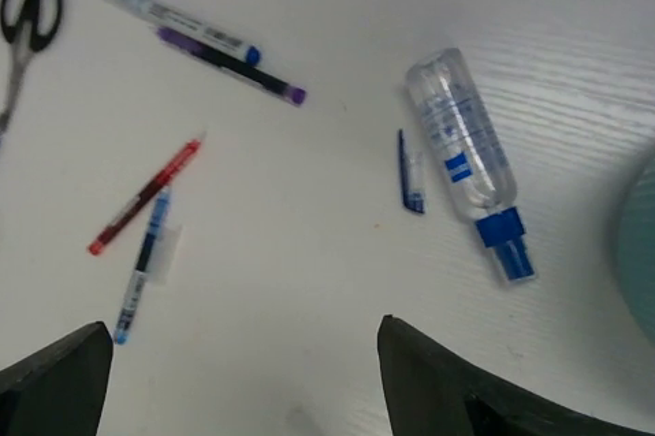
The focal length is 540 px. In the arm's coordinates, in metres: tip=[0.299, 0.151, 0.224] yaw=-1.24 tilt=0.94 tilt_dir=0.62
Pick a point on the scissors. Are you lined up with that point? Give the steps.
Scissors: pixel (23, 28)
Going straight down, the gripper lands at: (373, 294)
Error right in the image ≈ -0.253 m
Error up in the image ≈ 0.201 m
Image right, in the arm's axes = (cos(yaw), sin(yaw)) = (cos(-1.24), sin(-1.24)) = (0.325, -0.946)
Image up, in the arm's axes = (-sin(yaw), cos(yaw)) = (0.946, 0.325)
Move = error right × image right + error up × image up = -0.253 × (0.325, -0.946) + 0.201 × (0.946, 0.325) = (0.108, 0.305) m
Goal = tip + move = (0.299, 0.151) + (0.108, 0.305) = (0.407, 0.456) m
Length of the move = √(0.108² + 0.305²) = 0.324 m
Lined up (within 0.02 m)? 0.324 ≥ 0.02, so no
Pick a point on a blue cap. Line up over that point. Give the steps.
Blue cap: pixel (501, 230)
Going straight down, the gripper lands at: (373, 294)
Error right in the image ≈ 0.071 m
Error up in the image ≈ 0.035 m
Image right, in the arm's axes = (cos(yaw), sin(yaw)) = (cos(-1.24), sin(-1.24)) = (0.325, -0.946)
Image up, in the arm's axes = (-sin(yaw), cos(yaw)) = (0.946, 0.325)
Move = error right × image right + error up × image up = 0.071 × (0.325, -0.946) + 0.035 × (0.946, 0.325) = (0.056, -0.056) m
Goal = tip + move = (0.299, 0.151) + (0.056, -0.056) = (0.355, 0.095) m
Length of the move = √(0.056² + (-0.056)²) = 0.079 m
Lined up before the move (within 0.02 m)? 0.079 ≥ 0.02, so no
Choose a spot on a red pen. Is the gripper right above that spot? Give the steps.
Red pen: pixel (192, 148)
Going straight down, the gripper lands at: (373, 294)
Error right in the image ≈ -0.115 m
Error up in the image ≈ 0.098 m
Image right, in the arm's axes = (cos(yaw), sin(yaw)) = (cos(-1.24), sin(-1.24)) = (0.325, -0.946)
Image up, in the arm's axes = (-sin(yaw), cos(yaw)) = (0.946, 0.325)
Move = error right × image right + error up × image up = -0.115 × (0.325, -0.946) + 0.098 × (0.946, 0.325) = (0.055, 0.141) m
Goal = tip + move = (0.299, 0.151) + (0.055, 0.141) = (0.354, 0.292) m
Length of the move = √(0.055² + 0.141²) = 0.151 m
Lined up (within 0.02 m)? 0.151 ≥ 0.02, so no
